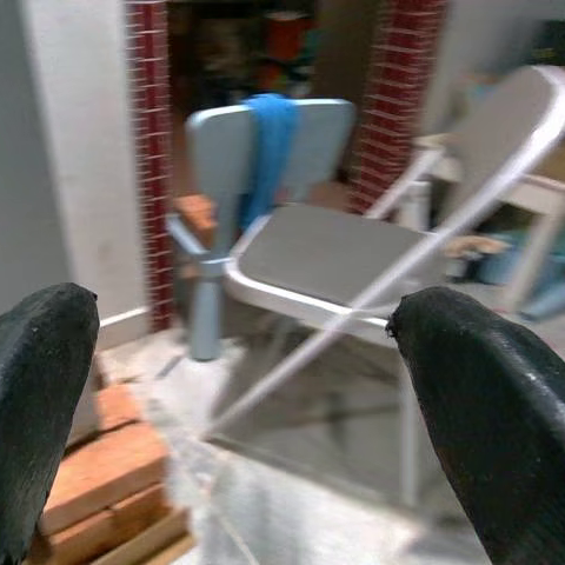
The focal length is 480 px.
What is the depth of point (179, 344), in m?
1.288
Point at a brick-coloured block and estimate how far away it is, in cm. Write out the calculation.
Position in the image: (112, 467)
Opposite edges: (82, 446), (111, 504)
Apparent span = √((111 − 82)² + (504 − 446)²) = 65 px
Actual span ≈ 10.4 cm
Depth = focal length × actual span / apparent span = 480 × 10.4 / 65 = 76.8 cm
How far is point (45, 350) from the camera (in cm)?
7.5
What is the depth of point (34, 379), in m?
0.071
